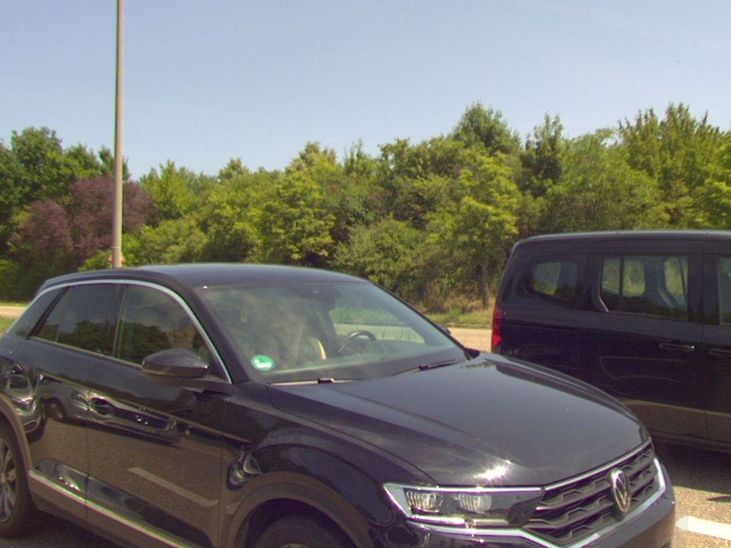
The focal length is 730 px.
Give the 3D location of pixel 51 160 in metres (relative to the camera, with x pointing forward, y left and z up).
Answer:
(50.74, 21.42, 7.54)

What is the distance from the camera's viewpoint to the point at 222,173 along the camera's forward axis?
58956 millimetres

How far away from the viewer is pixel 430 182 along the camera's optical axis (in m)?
35.0

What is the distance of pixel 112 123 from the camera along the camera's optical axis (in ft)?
56.8

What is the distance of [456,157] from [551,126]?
5549mm

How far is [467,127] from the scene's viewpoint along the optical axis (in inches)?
1597

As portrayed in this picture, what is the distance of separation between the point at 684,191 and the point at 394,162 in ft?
45.6

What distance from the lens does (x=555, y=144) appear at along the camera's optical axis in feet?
104

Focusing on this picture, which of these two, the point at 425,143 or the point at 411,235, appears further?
the point at 425,143

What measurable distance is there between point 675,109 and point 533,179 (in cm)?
791

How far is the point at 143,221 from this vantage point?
4885 centimetres

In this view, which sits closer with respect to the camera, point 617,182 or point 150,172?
point 617,182

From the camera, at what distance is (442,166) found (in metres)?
35.9

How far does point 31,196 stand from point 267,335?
58558 millimetres

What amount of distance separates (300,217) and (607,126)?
49.5 ft

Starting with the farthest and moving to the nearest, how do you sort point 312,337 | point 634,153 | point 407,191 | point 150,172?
point 150,172 → point 407,191 → point 634,153 → point 312,337

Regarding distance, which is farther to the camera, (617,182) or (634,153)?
(634,153)

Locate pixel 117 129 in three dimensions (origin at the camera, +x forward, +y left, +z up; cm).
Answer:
(1725, 577, 329)

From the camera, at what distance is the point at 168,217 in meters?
49.1

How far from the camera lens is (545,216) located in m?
29.4

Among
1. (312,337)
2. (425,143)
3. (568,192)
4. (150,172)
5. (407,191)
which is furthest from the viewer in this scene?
(150,172)

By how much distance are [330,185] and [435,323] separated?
33.2 metres

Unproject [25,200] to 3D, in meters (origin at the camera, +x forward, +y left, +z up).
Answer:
(59.53, 27.16, 5.72)
